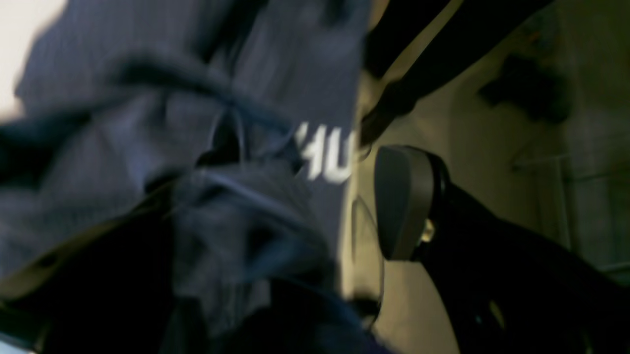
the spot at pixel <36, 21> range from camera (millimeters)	162
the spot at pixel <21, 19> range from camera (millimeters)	160
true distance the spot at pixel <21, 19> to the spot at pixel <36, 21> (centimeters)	0.8
